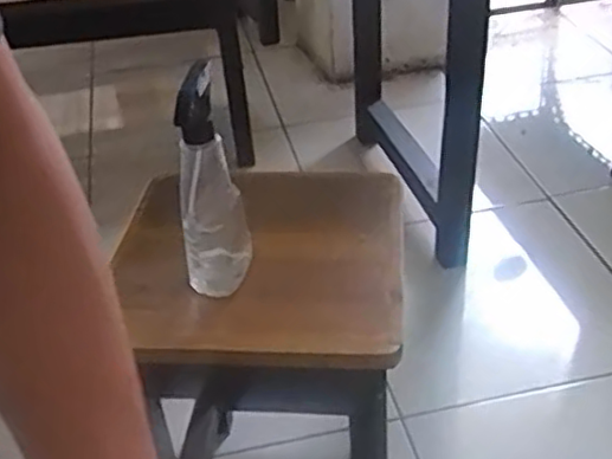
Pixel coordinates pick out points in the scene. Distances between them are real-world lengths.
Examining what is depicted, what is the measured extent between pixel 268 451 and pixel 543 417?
50.5 centimetres

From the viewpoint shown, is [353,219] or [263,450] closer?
[353,219]

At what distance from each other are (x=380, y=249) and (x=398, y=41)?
128.7 centimetres

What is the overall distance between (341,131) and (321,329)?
3.865ft

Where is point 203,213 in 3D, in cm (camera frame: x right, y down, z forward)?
(-10.2, -1.6, 76.1)

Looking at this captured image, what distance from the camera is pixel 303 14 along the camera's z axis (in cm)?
229.2

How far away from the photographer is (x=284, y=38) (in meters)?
2.411

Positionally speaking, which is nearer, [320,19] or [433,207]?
[433,207]

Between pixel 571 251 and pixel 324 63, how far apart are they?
0.905 metres

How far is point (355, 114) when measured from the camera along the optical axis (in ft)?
6.058

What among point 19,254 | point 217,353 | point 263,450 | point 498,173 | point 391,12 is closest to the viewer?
point 19,254

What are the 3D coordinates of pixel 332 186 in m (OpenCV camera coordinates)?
(0.032, -0.053, 0.930)

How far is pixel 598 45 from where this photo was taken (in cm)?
214.1

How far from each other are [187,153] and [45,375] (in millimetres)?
392

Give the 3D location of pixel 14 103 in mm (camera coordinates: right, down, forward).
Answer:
(-124, -54, 326)

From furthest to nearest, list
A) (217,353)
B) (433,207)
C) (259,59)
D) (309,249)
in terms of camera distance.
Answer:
(259,59), (433,207), (309,249), (217,353)

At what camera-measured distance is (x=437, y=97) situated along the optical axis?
1998 millimetres

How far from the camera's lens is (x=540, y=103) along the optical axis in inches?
94.03

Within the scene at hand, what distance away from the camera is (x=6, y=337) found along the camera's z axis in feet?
1.126

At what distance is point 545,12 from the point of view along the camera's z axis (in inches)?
89.23

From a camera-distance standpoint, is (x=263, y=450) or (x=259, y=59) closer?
(x=263, y=450)

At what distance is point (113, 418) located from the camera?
0.345m

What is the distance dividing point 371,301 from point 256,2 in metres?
1.778
